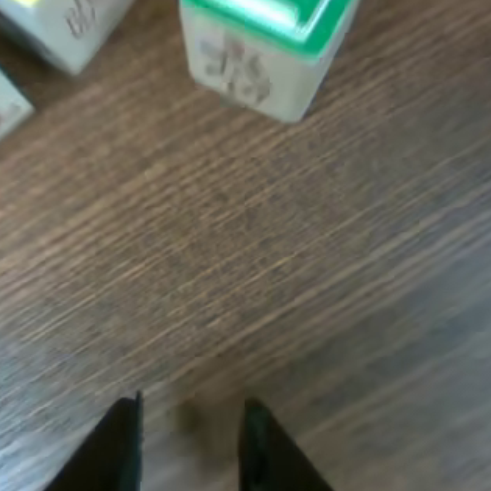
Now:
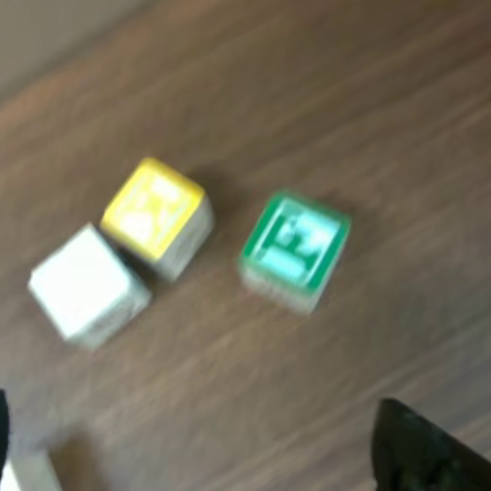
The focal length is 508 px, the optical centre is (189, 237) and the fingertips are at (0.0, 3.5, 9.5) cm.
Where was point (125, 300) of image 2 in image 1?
out of view
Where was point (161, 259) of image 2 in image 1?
[38, 12]
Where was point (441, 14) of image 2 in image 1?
out of view
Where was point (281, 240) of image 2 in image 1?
out of view
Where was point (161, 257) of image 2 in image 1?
[37, 8]
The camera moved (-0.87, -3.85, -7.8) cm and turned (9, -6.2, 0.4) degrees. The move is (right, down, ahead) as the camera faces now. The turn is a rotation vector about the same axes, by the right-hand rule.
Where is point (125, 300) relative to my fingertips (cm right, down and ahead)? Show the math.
Same point in image 1: out of view, so can't triangulate
Depth by eye ≈ 19.2 cm
Right of the camera = (x - centre x) × depth / focal length = (125 - 189) × 19.2 / 508 = -2.4 cm
Down from the camera = (y - centre y) × depth / focal length = (300 - 237) × 19.2 / 508 = 2.4 cm
Offset = (right, down, depth) - fingertips = (-2.4, 2.4, 19.2) - (0.0, 3.5, 9.5) = (-2.4, -1.1, 9.7) cm
Between the fingers? no
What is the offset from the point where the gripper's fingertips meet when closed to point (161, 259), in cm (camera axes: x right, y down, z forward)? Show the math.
Same point in image 1: (38, 12)
Lens distortion: small
Corrected for the turn = (38, 12) rotated by (-9, 6.2, -0.4) degrees = (101, 107)
Parallax in y = 107 - 259 = -152 px
Pixels from centre = 107 - 237 = -130 px
Depth = (focal length × move down - pixels from centre × move ahead) / parallax = (508 × (-3.85) - (-130) × (-7.8)) / (-152) = (-1955.8 - 1014) / (-152) = -2969.8 / (-152) = 19.5 cm
Right of the camera = (x - centre x) × depth / focal length = (161 - 189) × 19.5 / 508 = -1.1 cm
Down from the camera = (y - centre y) × depth / focal length = (259 - 237) × 19.5 / 508 = 0.8 cm
Offset = (right, down, depth) - fingertips = (-1.1, 0.8, 19.5) - (0.0, 3.5, 9.5) = (-1.1, -2.7, 10.0) cm
Between the fingers? no
